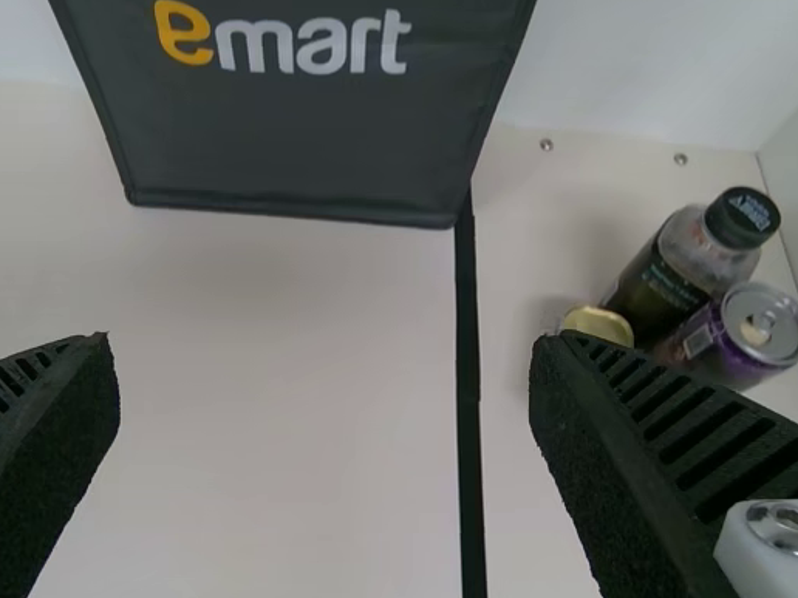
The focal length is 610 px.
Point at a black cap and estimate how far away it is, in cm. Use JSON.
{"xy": [743, 217], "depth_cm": 37.5}
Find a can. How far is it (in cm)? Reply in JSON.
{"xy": [746, 337], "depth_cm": 35.4}
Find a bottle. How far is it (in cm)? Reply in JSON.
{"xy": [704, 249], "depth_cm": 39.7}
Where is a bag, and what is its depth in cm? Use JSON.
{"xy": [323, 82], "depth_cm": 38.9}
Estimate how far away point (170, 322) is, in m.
0.49
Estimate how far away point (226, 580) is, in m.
0.41
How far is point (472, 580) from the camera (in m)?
0.42
